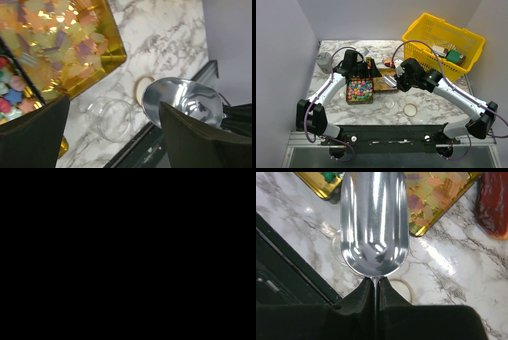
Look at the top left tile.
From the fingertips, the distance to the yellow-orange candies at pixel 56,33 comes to 183 mm.
